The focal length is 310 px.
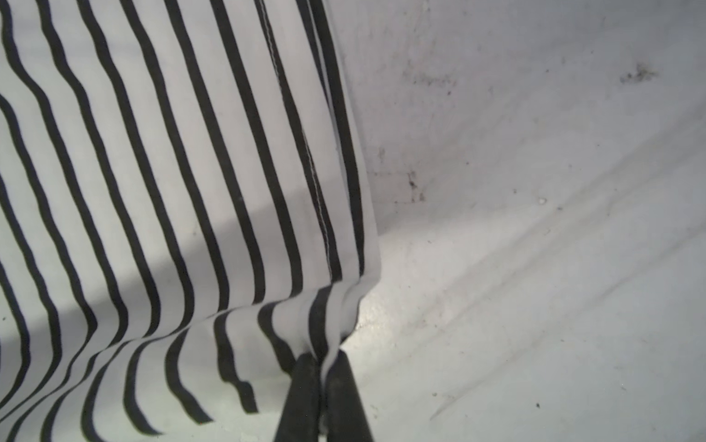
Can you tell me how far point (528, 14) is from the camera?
0.415 ft

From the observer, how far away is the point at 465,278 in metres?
0.151

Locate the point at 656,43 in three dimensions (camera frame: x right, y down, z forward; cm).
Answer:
(12.0, -6.7, 13.1)

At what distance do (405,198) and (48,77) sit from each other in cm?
17.0

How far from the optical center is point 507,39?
0.421 ft

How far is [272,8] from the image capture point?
4.72 inches

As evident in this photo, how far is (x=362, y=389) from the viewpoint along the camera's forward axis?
162 millimetres

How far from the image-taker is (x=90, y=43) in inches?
4.70

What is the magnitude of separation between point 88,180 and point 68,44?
57 mm

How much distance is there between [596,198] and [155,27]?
20.3cm

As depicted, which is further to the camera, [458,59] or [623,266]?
[623,266]

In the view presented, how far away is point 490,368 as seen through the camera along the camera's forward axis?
0.161m

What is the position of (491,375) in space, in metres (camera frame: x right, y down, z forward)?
(0.064, 0.068, 0.162)

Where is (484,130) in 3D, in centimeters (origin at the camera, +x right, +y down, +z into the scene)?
(5.5, -3.7, 13.6)

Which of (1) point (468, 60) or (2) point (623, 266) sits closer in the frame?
(1) point (468, 60)

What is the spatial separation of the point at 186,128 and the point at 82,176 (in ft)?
0.186

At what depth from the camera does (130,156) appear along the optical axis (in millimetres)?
131

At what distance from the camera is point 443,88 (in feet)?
0.431

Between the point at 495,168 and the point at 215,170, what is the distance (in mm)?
124

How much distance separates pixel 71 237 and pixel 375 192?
14.8 cm
